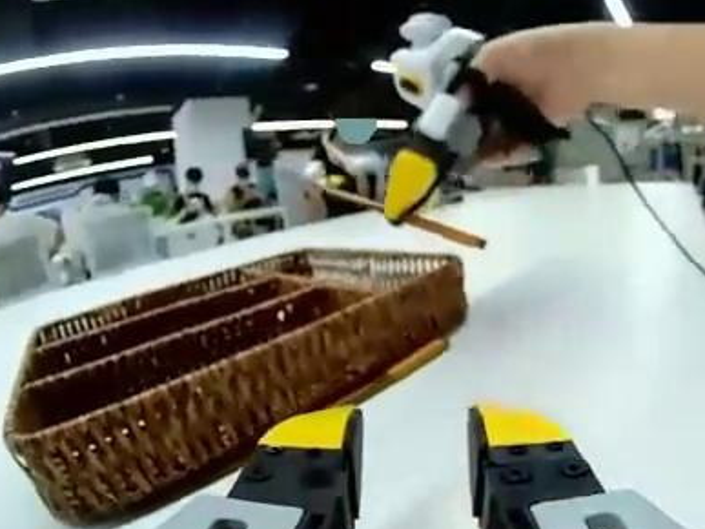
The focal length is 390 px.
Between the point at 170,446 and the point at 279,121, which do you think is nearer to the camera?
the point at 170,446

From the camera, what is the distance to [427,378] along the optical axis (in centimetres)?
23.1

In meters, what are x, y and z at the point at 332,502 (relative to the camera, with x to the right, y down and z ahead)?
(-0.006, 0.050, 0.070)

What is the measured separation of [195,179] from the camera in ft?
12.751

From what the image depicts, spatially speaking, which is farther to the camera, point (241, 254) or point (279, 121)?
point (279, 121)

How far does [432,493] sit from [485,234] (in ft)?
1.912

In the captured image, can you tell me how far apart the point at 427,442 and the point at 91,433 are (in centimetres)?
15.6

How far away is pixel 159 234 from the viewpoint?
2.264 m

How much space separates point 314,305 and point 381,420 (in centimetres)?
13.2

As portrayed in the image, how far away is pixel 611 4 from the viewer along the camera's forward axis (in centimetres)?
247.7

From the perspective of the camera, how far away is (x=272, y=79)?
420.7 centimetres

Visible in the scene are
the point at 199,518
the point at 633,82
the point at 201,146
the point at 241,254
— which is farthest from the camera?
the point at 201,146

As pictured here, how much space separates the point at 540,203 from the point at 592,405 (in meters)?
0.939

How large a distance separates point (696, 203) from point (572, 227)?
40.5cm

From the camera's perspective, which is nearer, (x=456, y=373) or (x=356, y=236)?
(x=456, y=373)

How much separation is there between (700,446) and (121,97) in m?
4.843

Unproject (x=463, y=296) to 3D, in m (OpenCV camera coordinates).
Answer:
(0.091, 0.027, 0.306)

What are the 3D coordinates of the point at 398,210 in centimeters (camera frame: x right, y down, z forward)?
(3.2, -3.7, 26.6)

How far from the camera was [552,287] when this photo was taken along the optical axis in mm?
339

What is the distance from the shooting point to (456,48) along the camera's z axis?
26.1cm

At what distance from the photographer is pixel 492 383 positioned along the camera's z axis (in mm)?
207

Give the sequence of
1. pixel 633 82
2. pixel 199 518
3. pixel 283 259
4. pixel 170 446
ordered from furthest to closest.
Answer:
1. pixel 283 259
2. pixel 633 82
3. pixel 170 446
4. pixel 199 518

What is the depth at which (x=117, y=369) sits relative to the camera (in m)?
0.209
